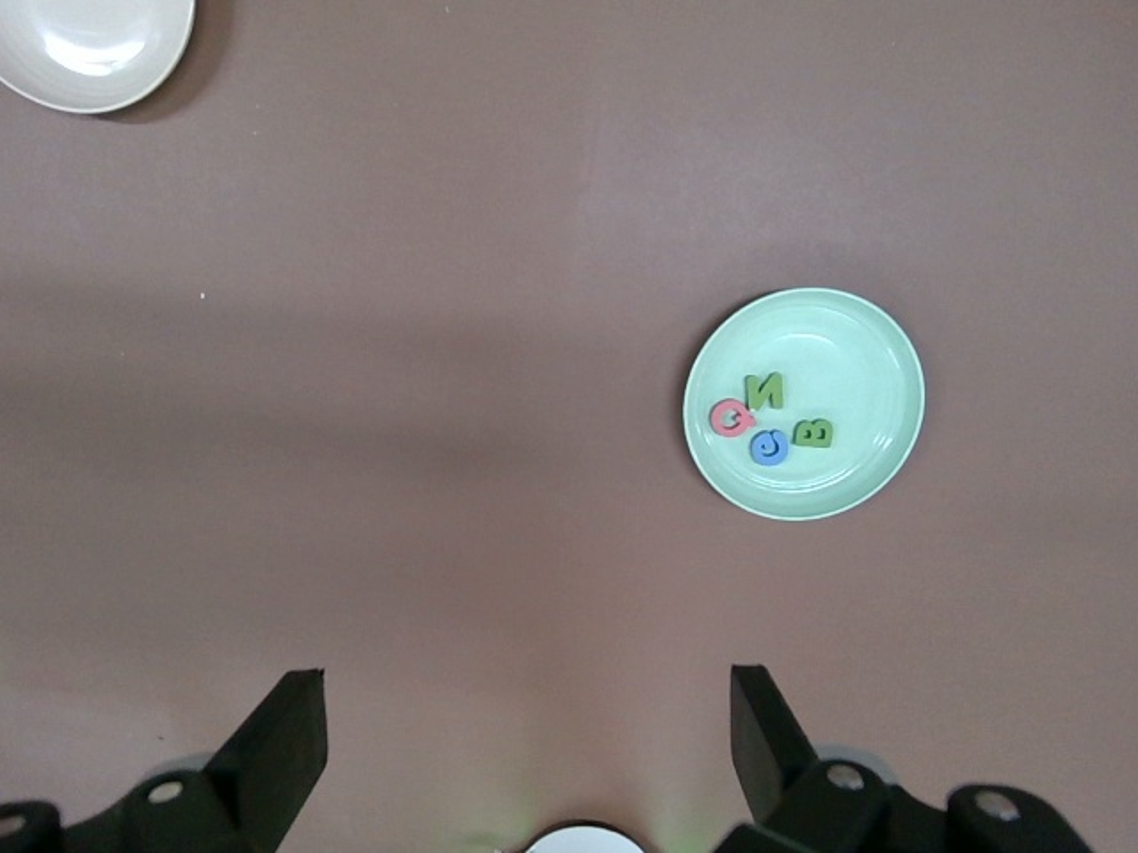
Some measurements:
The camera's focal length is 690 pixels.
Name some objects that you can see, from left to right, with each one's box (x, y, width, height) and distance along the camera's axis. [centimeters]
- white plate: [0, 0, 194, 114], 54.4 cm
- mint green plate: [683, 288, 242, 233], 58.9 cm
- pink letter: [709, 398, 48, 39], 59.2 cm
- green letter: [745, 373, 39, 38], 58.7 cm
- green letter: [793, 419, 41, 29], 59.2 cm

